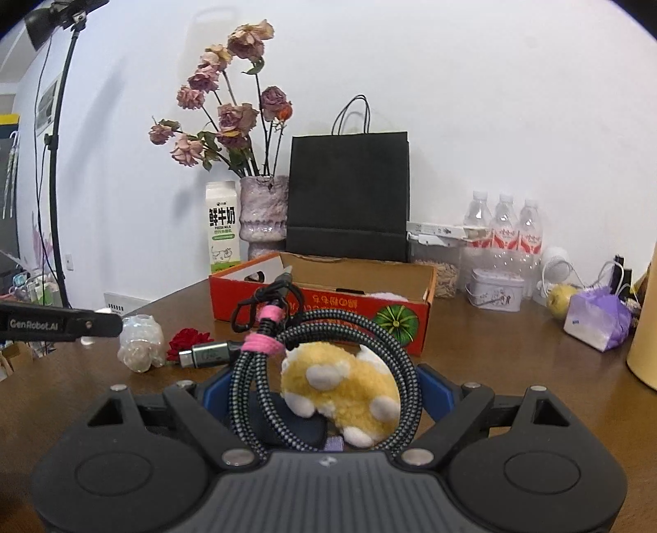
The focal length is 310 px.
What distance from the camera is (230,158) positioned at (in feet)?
2.052

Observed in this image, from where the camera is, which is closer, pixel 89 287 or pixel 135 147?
pixel 135 147

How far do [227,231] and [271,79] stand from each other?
440 mm

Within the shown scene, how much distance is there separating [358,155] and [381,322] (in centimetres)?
36.2

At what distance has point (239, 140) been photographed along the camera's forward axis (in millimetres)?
539

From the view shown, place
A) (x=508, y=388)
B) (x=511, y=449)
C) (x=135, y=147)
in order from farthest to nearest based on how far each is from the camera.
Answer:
(x=135, y=147) > (x=508, y=388) > (x=511, y=449)

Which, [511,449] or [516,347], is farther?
[516,347]

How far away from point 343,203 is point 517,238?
382mm

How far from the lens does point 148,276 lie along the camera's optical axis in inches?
38.46

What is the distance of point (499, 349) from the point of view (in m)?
0.378

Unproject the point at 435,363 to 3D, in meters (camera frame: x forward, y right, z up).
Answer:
(0.351, 0.130, -0.083)

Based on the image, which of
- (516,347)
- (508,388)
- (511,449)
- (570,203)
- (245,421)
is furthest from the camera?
(570,203)

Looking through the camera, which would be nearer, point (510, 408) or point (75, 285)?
point (510, 408)

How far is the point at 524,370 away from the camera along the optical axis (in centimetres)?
32.1

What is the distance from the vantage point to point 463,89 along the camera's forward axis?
1.748 feet

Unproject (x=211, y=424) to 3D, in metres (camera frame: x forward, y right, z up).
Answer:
(0.067, -0.029, -0.032)

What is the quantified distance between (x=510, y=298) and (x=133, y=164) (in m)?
1.220

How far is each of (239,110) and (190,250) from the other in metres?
0.514

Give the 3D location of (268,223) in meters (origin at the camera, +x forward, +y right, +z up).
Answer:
(0.646, -0.134, 0.158)

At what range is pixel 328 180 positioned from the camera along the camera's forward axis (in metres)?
0.592

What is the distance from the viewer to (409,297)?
578mm

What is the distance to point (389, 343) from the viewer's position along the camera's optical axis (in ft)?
0.448

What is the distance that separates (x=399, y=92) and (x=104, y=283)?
133.1 centimetres
